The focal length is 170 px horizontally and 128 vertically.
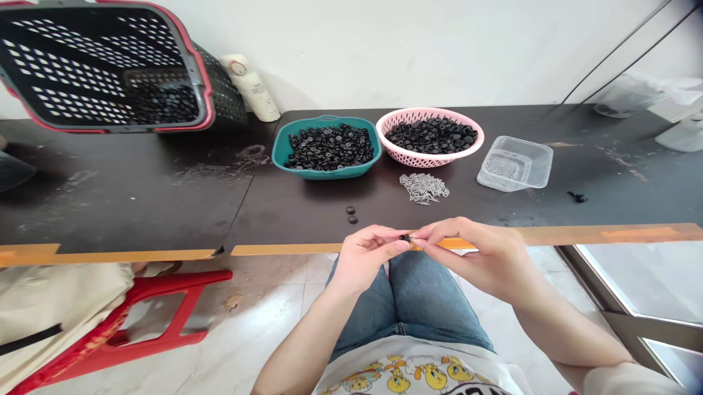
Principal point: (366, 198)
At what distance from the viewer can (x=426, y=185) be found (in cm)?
38.3

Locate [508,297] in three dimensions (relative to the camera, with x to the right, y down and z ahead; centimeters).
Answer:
(11.9, 11.1, 14.6)

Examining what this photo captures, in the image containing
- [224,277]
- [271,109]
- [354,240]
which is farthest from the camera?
[224,277]

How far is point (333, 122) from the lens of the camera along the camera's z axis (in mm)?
412

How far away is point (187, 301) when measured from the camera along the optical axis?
74.9 cm

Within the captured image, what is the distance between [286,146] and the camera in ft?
1.259

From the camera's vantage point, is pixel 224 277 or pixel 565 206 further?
pixel 224 277

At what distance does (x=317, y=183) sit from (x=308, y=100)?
15.32 inches

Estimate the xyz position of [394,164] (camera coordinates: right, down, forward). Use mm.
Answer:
(81, -127, 502)

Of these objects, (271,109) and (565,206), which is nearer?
(565,206)

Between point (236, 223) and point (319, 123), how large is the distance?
1.124 feet

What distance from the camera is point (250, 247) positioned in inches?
12.38

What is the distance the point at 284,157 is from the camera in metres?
0.361

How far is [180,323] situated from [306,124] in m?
1.123

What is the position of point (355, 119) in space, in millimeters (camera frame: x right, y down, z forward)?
(-26, -240, 403)

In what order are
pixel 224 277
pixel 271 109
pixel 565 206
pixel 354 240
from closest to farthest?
pixel 354 240 < pixel 565 206 < pixel 271 109 < pixel 224 277

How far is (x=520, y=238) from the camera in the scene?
147 millimetres

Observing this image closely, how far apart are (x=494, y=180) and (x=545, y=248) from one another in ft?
4.043

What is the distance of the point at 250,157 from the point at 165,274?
0.965 metres

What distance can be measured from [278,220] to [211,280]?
3.174 ft

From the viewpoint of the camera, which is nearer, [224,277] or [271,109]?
[271,109]

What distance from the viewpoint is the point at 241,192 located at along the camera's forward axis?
38.4 cm

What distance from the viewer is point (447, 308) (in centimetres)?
37.5
